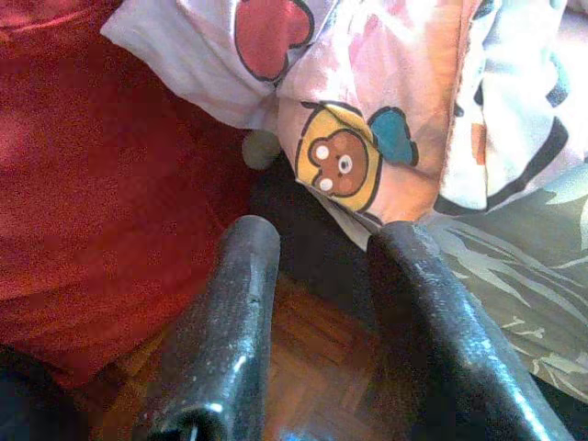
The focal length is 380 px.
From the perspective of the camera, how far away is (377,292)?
3.80 inches

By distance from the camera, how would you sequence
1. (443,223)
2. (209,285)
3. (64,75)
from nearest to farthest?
(209,285)
(64,75)
(443,223)

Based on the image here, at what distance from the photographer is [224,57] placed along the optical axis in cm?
25.9

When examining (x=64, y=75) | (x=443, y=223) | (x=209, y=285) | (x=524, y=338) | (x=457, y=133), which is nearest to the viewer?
(x=209, y=285)

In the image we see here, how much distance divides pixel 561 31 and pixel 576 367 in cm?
30.3

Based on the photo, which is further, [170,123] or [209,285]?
[170,123]

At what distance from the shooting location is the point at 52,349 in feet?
1.303

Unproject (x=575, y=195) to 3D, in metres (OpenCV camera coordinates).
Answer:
(0.192, -0.017, 0.250)

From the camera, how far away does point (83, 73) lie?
260 mm

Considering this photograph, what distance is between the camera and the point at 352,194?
26.9cm

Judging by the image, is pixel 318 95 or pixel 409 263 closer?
pixel 409 263

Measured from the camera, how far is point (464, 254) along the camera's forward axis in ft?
1.052

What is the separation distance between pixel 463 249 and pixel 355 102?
160 millimetres

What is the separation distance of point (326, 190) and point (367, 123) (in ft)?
0.180

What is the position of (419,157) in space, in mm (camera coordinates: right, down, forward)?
(83, -42, 248)

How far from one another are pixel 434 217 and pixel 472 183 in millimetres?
32

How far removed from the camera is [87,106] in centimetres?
27.6

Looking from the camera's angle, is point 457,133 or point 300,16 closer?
point 457,133

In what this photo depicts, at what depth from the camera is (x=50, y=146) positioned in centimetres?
27.4

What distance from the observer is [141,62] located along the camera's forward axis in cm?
28.2

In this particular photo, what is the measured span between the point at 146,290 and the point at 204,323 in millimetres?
414

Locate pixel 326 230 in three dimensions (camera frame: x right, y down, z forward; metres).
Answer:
(0.034, 0.011, 0.398)

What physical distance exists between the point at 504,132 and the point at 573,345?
24.1 cm
